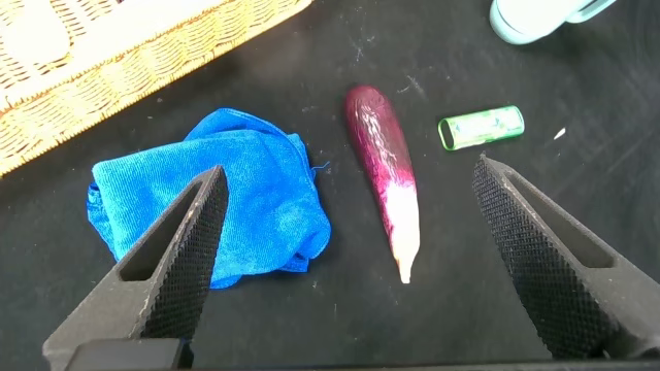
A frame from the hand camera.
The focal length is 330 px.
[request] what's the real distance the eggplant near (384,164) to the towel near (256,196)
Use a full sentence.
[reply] The direct distance between the eggplant near (384,164) and the towel near (256,196) works out to 0.106 m.
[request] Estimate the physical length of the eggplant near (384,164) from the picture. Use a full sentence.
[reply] Measured end to end, the eggplant near (384,164) is approximately 0.149 m.
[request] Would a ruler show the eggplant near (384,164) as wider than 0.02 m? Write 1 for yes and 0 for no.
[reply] 1
